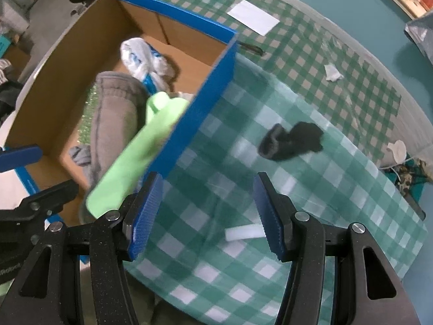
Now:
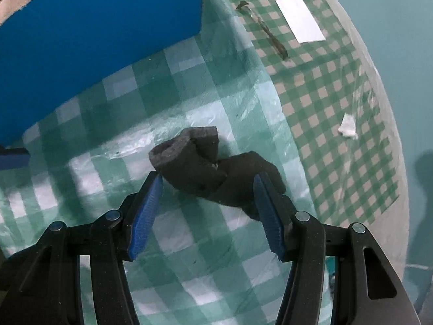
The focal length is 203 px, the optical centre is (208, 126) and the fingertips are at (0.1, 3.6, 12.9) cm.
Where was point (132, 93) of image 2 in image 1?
[221, 126]
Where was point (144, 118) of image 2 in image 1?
[237, 134]
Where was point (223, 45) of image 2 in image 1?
[249, 77]
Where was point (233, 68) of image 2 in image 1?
[260, 86]
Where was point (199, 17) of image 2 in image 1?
[232, 70]
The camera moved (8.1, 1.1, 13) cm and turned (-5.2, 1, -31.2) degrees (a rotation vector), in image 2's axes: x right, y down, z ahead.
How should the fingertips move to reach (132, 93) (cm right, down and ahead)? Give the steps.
Same point in image 1: (221, 126)
Lens distortion: small
Without the rotation = (221, 126) rotated by (5.2, -1, 31.2) degrees = (221, 114)
Disparity in x = 221 − 132 = 89 px
Pixels from centre = 221 − 208 = 13 px
Depth = (focal length × move right − pixels from centre × move ahead) ÷ disparity = (203 × 8.1 − 13 × 13) ÷ 89 = (1644.3 − 169) ÷ 89 = 1475.3 ÷ 89 = 16.6 cm
Right of the camera ≈ -6.5 cm
Down from the camera ≈ -2.9 cm
From the fingertips = (right, down, depth) − fingertips = (-6.5, -2.9, 16.6) − (0.1, 3.6, 12.9) = (-6.6, -6.5, 3.7) cm
Between the fingers? no
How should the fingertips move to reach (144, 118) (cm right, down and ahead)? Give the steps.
Same point in image 1: (237, 134)
Lens distortion: small
Without the rotation = (237, 134) rotated by (5.2, -1, 31.2) degrees = (230, 129)
Disparity in x = 230 − 144 = 86 px
Pixels from centre = 230 − 208 = 22 px
Depth = (focal length × move right − pixels from centre × move ahead) ÷ disparity = (203 × 8.1 − 22 × 13) ÷ 86 = (1644.3 − 286) ÷ 86 = 1358.3 ÷ 86 = 15.8 cm
Right of the camera ≈ -5.1 cm
Down from the camera ≈ -0.6 cm
From the fingertips = (right, down, depth) − fingertips = (-5.1, -0.6, 15.8) − (0.1, 3.6, 12.9) = (-5.2, -4.2, 2.9) cm
Between the fingers? no
